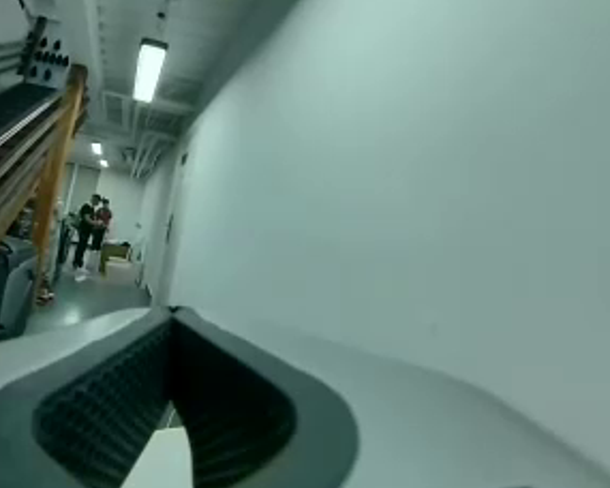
[request] What distance is the spot at [52, 22] from the camera at? No need to be exact. Tell me briefly.
[reply] 3.0 m from the camera.
[request] What distance is the spot at [161, 204] from the camera at? No need to be exact. Tell me briefly.
[reply] 3.6 m from the camera.
[request] What distance is the spot at [58, 99] from the camera at? No need to be exact. Tell me briefly.
[reply] 2.0 m from the camera.
[request] What distance is the spot at [144, 84] from the camera at? No need to be exact. Tell me briefly.
[reply] 2.2 m from the camera.
[request] What distance is the spot at [433, 90] from the camera at? No need to be exact. Tell me briefly.
[reply] 0.7 m from the camera.
[request] What distance is the spot at [90, 39] from the camera at? No need to be exact. Tell me briefly.
[reply] 1.7 m from the camera.
[request] what is distance of the spot at [110, 176] to the camera
No need to be exact. Tell me briefly.
[reply] 3.5 m from the camera.
